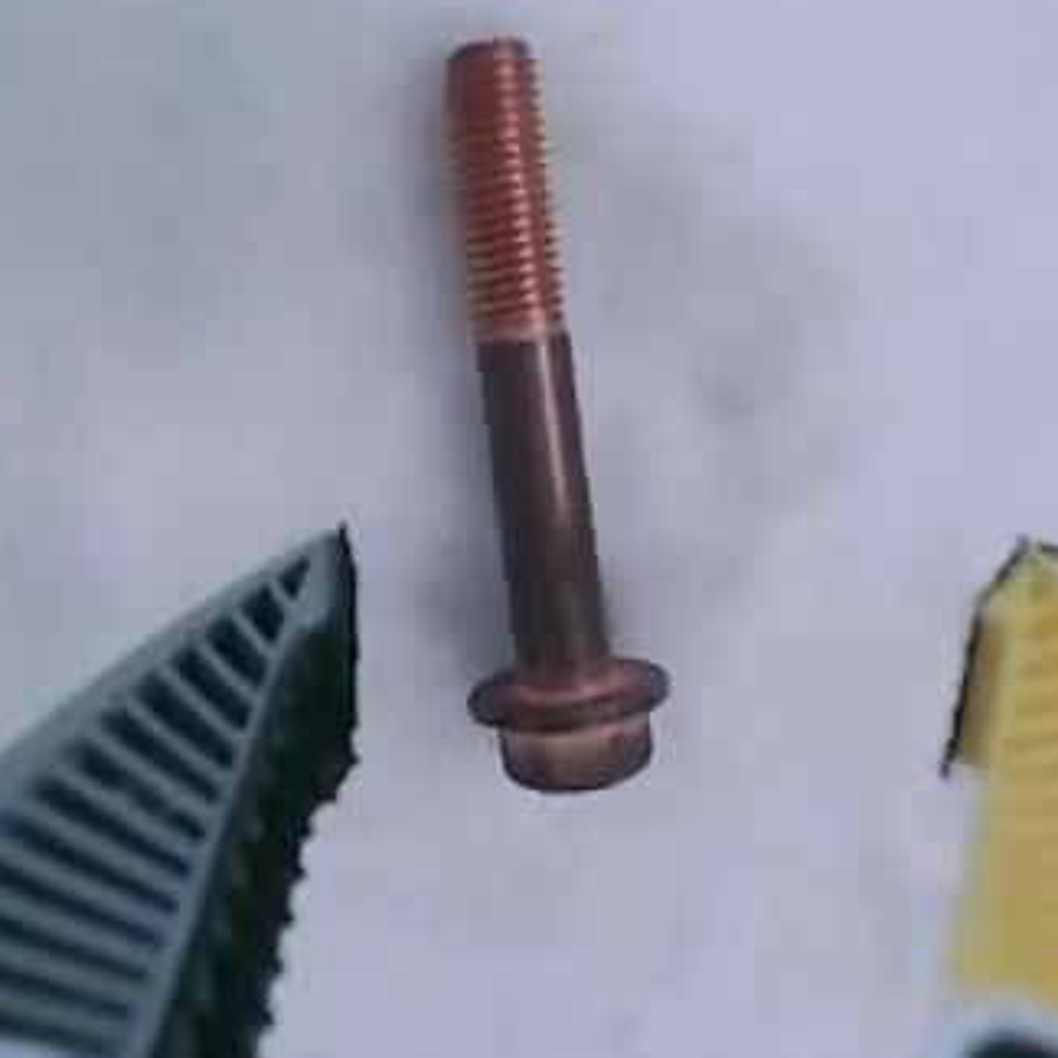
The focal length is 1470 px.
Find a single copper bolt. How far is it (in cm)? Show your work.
Position in the image: (540, 422)
Edge pixels: (546, 136), (572, 792)
Span in pixels = sqrt((572 - 546)^2 + (792 - 136)^2) = 657 px
Physical span ≈ 6.7 cm
Depth = focal length * physical span / span in pixels = 1470 * 6.7 / 657 = 15.0 cm
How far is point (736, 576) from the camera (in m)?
0.161
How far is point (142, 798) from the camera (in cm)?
9.4
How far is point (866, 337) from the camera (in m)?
0.160
